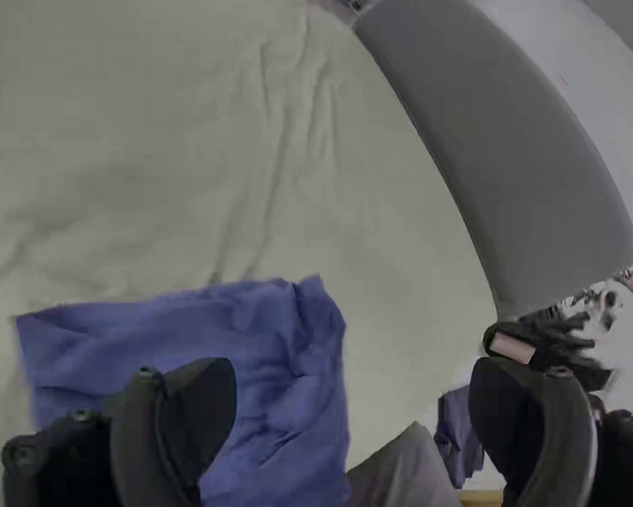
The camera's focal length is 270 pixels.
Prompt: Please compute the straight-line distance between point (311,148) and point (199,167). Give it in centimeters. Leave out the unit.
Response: 21.1

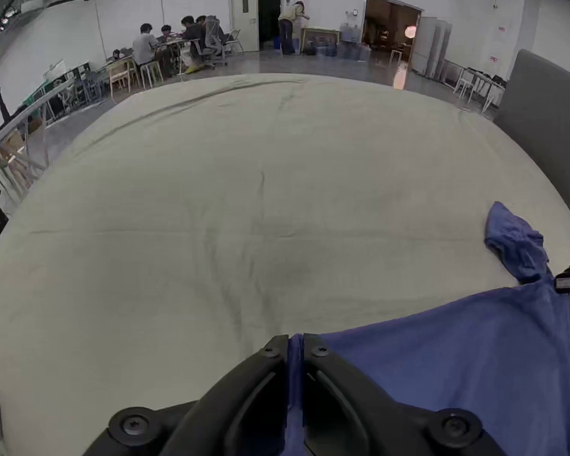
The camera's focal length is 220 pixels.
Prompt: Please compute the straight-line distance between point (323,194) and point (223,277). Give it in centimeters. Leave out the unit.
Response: 17.9

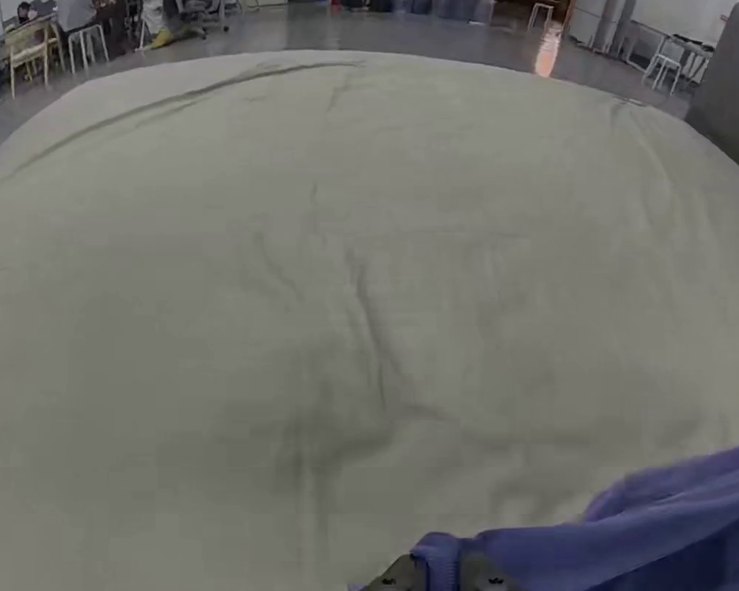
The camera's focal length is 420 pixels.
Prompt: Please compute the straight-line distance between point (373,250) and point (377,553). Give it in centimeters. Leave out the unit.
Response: 29.0

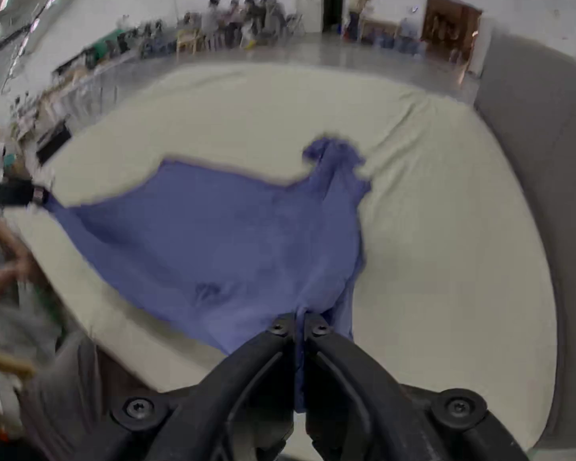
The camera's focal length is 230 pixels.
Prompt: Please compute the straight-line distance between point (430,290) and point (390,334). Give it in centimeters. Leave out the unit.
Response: 11.1

